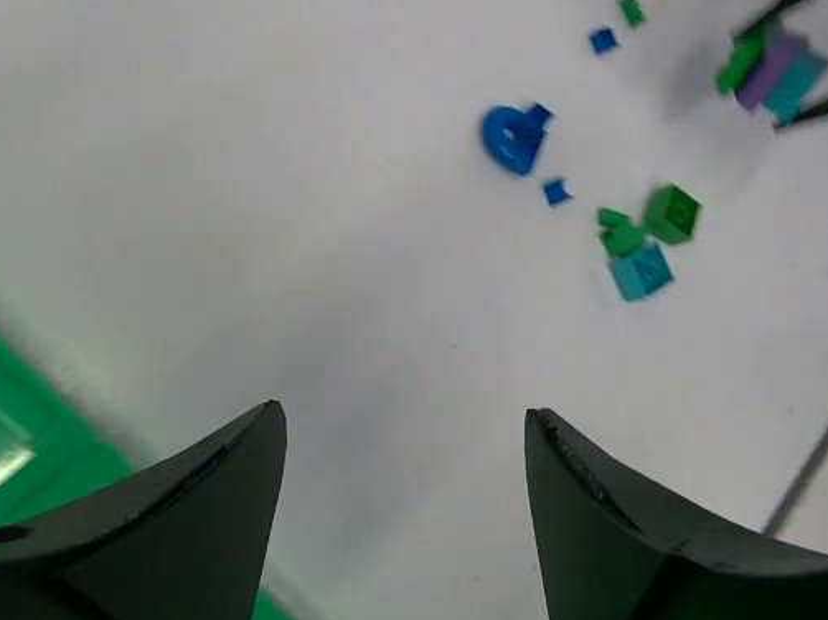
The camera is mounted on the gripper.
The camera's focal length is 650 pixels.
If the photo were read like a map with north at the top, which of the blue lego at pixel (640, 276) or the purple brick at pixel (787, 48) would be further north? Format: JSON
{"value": "the purple brick"}

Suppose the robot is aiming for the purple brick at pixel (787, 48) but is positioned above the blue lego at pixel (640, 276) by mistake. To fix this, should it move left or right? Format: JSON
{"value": "right"}

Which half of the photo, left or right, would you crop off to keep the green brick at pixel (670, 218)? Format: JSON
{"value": "left"}

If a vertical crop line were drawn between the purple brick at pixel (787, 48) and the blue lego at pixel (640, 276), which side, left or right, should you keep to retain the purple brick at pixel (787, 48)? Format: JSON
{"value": "right"}

